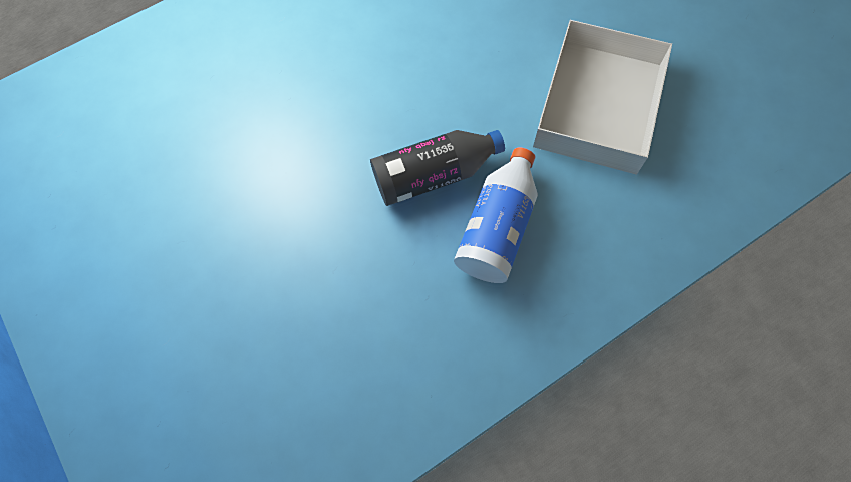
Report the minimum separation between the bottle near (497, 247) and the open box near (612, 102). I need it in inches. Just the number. 1.4
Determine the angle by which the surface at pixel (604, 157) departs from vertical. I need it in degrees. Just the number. 0
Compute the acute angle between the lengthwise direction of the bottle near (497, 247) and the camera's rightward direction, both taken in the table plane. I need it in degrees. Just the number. 69
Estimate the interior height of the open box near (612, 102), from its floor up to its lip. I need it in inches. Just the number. 1.8
